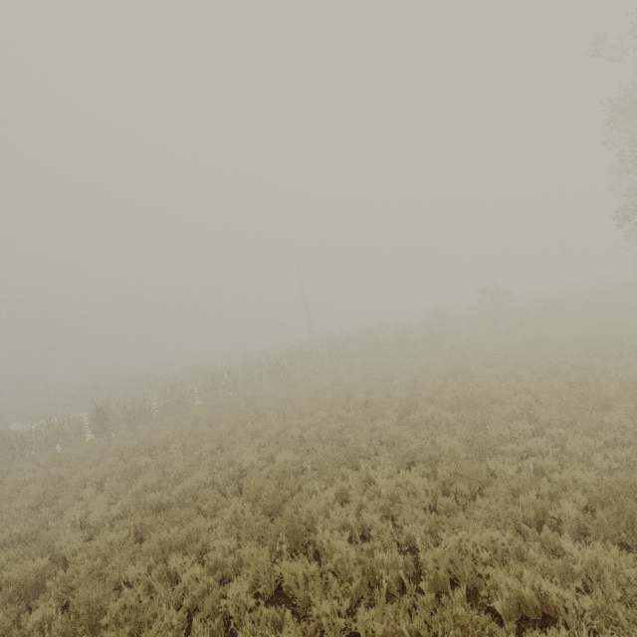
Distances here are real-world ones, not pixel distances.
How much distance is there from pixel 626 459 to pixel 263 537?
697 centimetres

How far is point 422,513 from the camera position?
5.45 metres

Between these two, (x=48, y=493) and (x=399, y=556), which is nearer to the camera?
(x=399, y=556)

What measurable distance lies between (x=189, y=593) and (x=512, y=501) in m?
5.49

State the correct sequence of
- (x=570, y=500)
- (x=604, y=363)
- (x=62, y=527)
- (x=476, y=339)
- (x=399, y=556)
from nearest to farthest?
(x=399, y=556) < (x=570, y=500) < (x=62, y=527) < (x=604, y=363) < (x=476, y=339)

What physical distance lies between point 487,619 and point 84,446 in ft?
50.9

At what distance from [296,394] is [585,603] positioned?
12.8 metres

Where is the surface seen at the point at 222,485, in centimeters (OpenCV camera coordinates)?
(-248, 430, 821)

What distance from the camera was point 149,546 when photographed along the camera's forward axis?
5680 millimetres

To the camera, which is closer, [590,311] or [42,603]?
[42,603]

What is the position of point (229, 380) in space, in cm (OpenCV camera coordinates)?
(-589, 411, 2105)

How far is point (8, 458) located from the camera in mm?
15203

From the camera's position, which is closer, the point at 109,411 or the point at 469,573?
the point at 469,573

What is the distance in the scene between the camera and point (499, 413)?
9.35m

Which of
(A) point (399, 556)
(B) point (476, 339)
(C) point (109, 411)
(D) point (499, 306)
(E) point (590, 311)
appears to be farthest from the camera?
(D) point (499, 306)

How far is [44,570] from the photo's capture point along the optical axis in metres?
5.84

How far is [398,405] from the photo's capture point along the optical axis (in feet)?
36.3

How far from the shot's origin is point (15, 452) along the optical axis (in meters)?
15.5

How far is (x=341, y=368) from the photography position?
20266 mm

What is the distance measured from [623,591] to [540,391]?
6940 millimetres

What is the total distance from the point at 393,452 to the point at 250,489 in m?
3.51

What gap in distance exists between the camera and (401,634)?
3.70 meters
